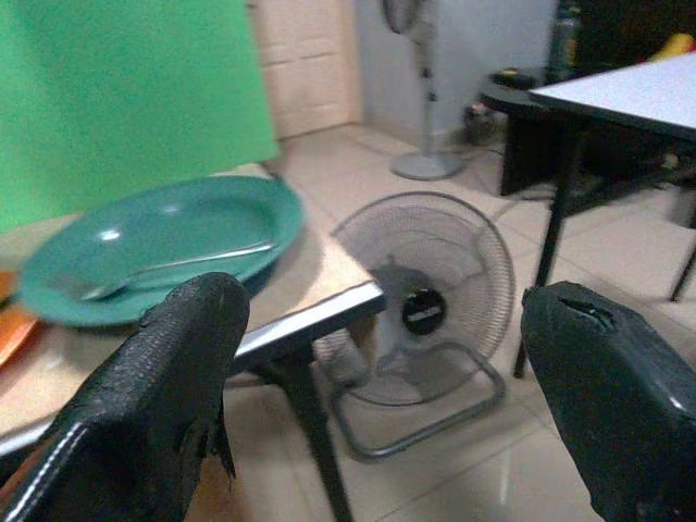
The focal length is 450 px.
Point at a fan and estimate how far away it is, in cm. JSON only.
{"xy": [436, 256], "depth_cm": 92.3}
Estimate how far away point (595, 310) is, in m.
0.077
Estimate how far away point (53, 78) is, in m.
0.457
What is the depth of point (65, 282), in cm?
36.1
